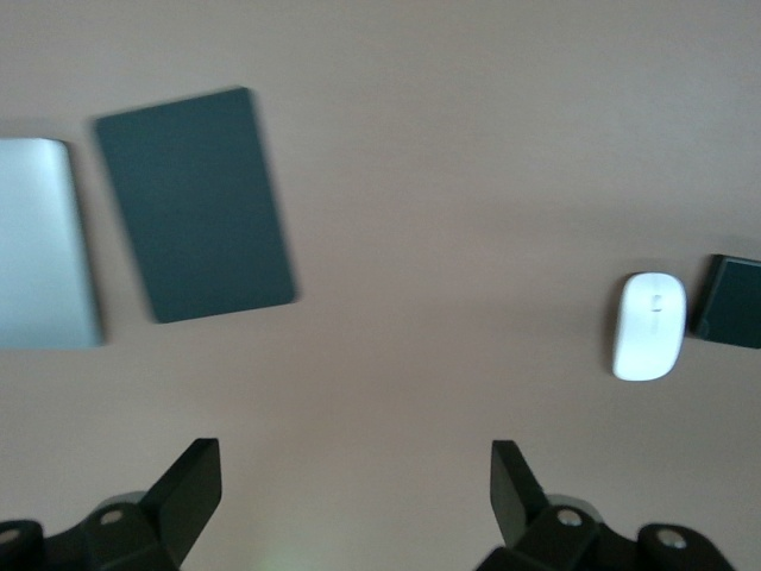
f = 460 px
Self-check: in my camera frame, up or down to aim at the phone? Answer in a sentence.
The gripper, to aim squarely at the phone, must move in the image up.
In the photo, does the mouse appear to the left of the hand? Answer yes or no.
No
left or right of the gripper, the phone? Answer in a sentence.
To grasp the phone, the jaws have to slide right.
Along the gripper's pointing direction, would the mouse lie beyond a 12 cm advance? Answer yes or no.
Yes
